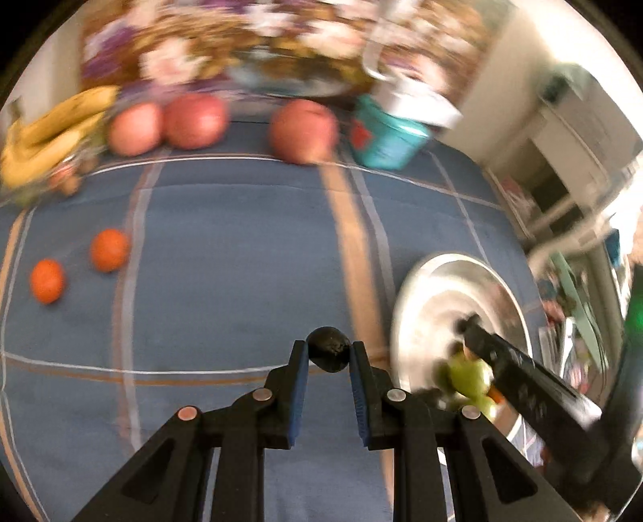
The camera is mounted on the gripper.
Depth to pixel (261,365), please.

17.1 centimeters

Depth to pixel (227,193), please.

21.3 centimeters

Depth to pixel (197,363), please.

15.6 centimeters

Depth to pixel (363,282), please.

22.4 centimeters

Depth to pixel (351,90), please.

26.4 centimeters

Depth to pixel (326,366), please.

12.4 centimeters

